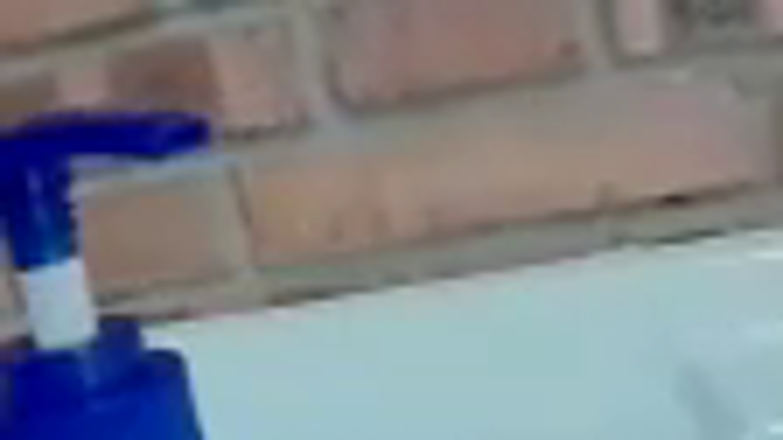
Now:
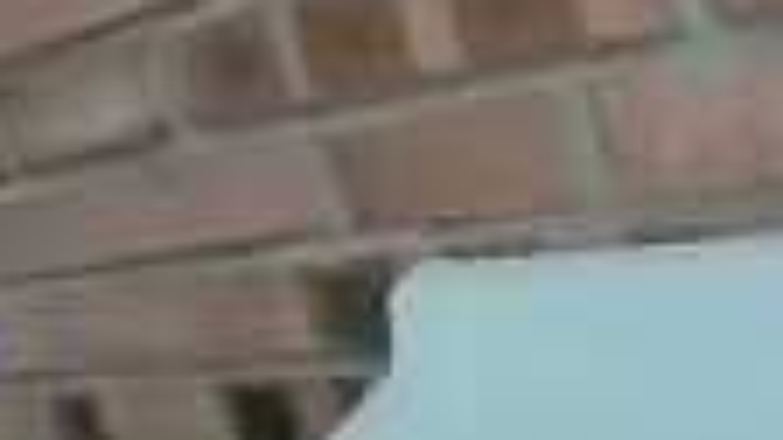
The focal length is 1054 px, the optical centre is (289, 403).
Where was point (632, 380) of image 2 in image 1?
[284, 418]
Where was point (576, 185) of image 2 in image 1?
[223, 257]
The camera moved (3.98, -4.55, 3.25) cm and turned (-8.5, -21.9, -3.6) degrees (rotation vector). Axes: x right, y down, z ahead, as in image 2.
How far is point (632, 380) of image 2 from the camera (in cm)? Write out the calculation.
Match in image 1: (284, 418)
Lens distortion: too large to triangulate
Estimated depth ≈ 39.2 cm
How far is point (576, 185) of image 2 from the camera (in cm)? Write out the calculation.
Match in image 1: (223, 257)
Lens distortion: too large to triangulate
Estimated depth ≈ 41.2 cm
